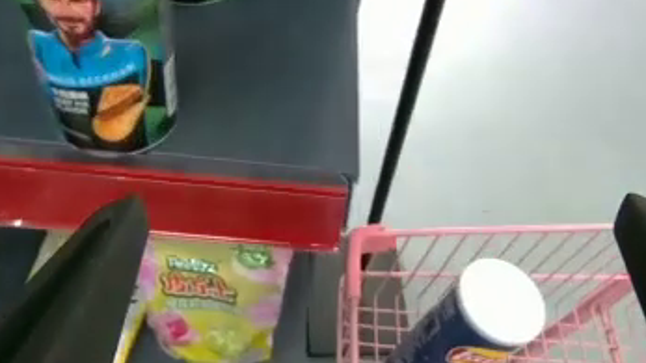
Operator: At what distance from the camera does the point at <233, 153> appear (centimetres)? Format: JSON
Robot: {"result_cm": 32.8}
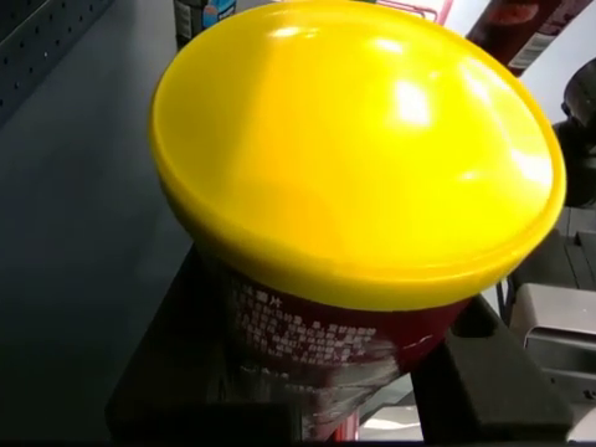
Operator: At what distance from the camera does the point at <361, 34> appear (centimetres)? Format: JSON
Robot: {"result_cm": 7.3}
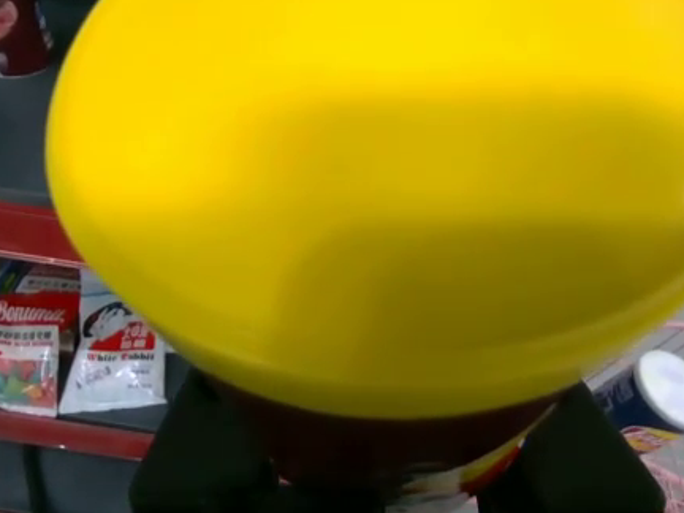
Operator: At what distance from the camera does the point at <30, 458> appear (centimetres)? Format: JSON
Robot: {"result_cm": 96.9}
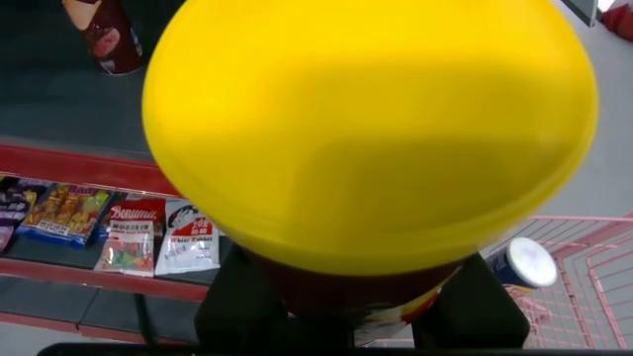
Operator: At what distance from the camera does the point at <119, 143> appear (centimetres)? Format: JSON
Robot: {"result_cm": 36.6}
